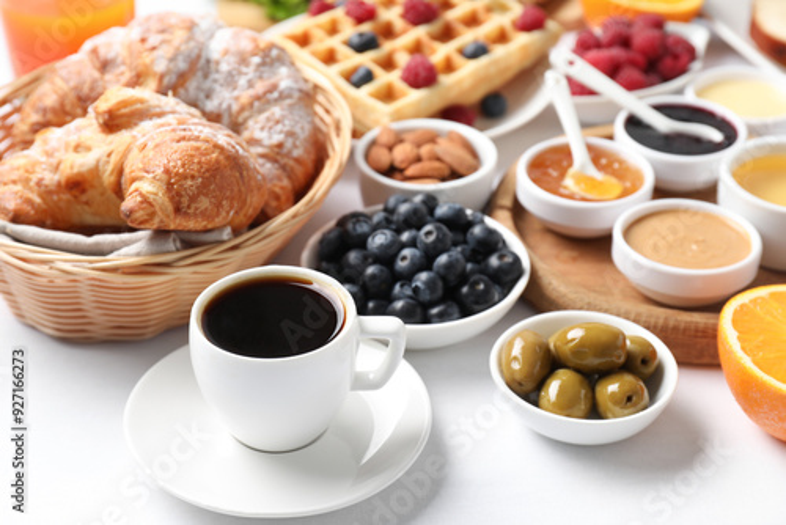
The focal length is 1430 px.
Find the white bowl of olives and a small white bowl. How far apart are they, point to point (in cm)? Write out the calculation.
White bowl of olives: pixel (583, 374), depth ~ 61.0 cm
Small white bowl: pixel (450, 327), depth ~ 64.4 cm
Offset across the image ~ 5.9 cm
Depth offset = 64.4 - 61.0 = 3.4 cm
Total distance = sqrt(offset across the image**2 + depth offset**2) = sqrt(5.9**2 + 3.4**2) = 6.8 cm
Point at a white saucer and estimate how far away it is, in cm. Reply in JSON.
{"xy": [266, 475], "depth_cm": 57.4}
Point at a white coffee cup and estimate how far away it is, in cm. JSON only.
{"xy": [288, 379], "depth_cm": 55.4}
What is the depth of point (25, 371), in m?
0.653
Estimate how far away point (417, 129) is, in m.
0.773
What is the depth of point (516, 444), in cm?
61.6
